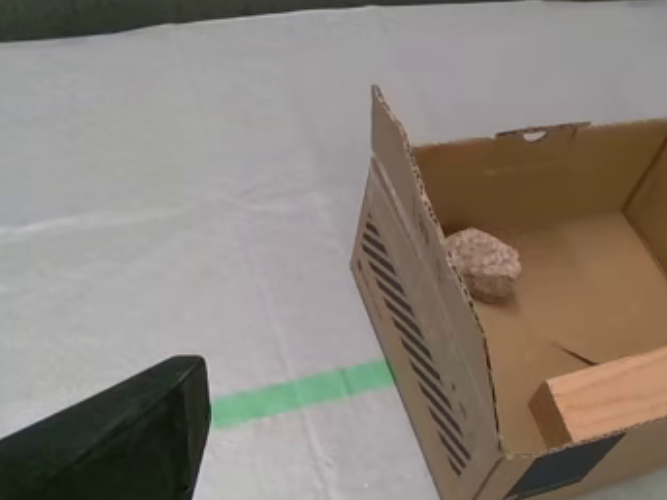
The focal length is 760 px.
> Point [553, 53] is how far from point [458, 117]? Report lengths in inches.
6 in.
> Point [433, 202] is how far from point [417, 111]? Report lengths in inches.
6 in.
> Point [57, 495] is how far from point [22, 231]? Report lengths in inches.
19 in.
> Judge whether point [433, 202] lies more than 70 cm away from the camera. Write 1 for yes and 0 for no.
0
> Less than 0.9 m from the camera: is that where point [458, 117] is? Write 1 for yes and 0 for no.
1
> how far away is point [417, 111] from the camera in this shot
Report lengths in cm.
64 cm.
